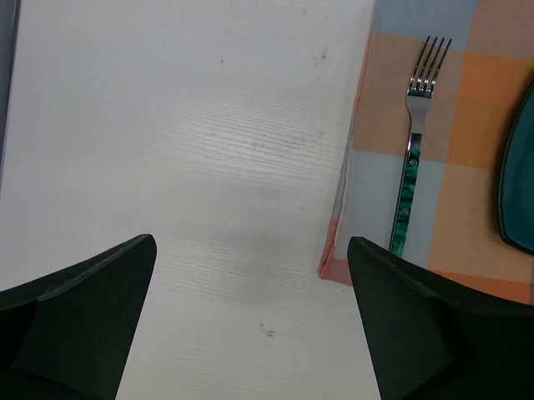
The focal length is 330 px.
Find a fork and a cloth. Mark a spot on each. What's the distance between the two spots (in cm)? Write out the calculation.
Fork: at (423, 78), depth ≈ 30.1 cm
Cloth: at (486, 74), depth ≈ 30.1 cm
Gap in the image plane ≈ 6.0 cm
Depth gap = 30.1 − 30.1 = 0.0 cm
Straight-line distance = √(gap in the image plane² + depth gap²) = √(6.0² + 0.0²) = 6.0 cm
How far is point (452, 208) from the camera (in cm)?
31.1
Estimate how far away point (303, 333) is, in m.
0.325
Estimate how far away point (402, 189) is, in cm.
30.6
